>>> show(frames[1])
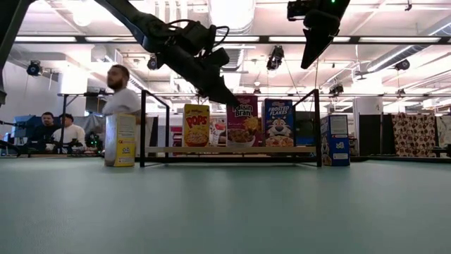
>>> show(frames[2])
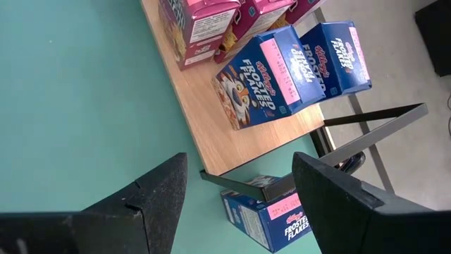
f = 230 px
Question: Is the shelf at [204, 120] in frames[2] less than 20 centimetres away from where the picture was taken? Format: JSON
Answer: {"value": false}

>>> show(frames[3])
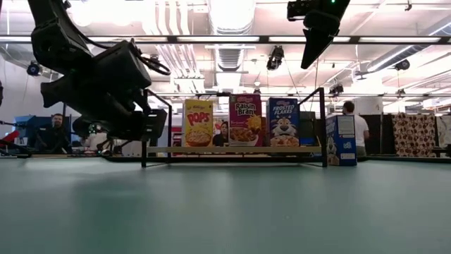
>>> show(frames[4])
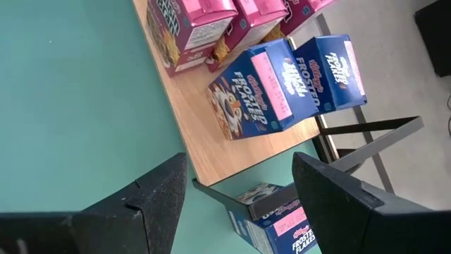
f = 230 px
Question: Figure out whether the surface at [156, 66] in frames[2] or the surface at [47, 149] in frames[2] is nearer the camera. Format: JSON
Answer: {"value": "surface at [47, 149] in frames[2]"}

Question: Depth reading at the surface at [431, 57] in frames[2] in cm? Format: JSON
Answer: {"value_cm": 200}

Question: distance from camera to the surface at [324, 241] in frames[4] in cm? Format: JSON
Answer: {"value_cm": 8}

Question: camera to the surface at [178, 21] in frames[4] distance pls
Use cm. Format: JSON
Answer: {"value_cm": 19}

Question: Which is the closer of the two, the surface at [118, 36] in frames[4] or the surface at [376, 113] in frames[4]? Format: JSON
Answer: {"value": "surface at [118, 36] in frames[4]"}

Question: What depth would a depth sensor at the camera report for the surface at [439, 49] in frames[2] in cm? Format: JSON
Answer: {"value_cm": 194}

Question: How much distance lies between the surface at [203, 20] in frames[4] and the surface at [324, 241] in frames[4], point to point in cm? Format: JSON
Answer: {"value_cm": 16}

